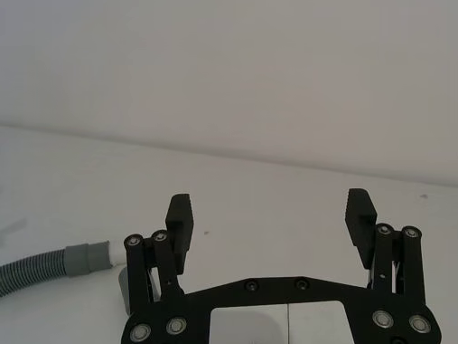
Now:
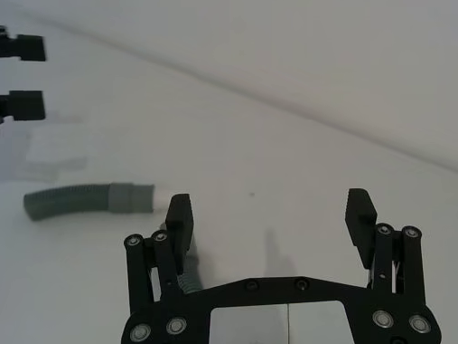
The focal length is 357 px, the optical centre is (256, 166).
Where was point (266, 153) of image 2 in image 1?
[215, 194]
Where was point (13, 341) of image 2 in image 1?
out of view
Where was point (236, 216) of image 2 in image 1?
[194, 256]
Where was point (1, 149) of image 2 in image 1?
out of view
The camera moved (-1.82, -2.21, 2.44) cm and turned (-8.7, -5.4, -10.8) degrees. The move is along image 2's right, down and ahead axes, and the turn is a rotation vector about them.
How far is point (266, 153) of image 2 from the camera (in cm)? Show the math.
Match in image 1: (215, 194)
Lens distortion: small
Corrected for the turn = (215, 194) rotated by (8.7, 5.4, 10.8) degrees = (249, 135)
Parallax in y = 135 - 153 = -18 px
Pixels from centre = 135 - 166 = -31 px
Depth = (focal length * move down - pixels from centre * move ahead) / parallax = (357 * (-2.21) - (-31) * 2.44) / (-18) = (-788.97 - (-75.64)) / (-18) = -713.33 / (-18) = 39.6 cm
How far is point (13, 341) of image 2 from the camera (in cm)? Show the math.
Match in image 1: out of view, so can't triangulate
Depth: about 22.7 cm
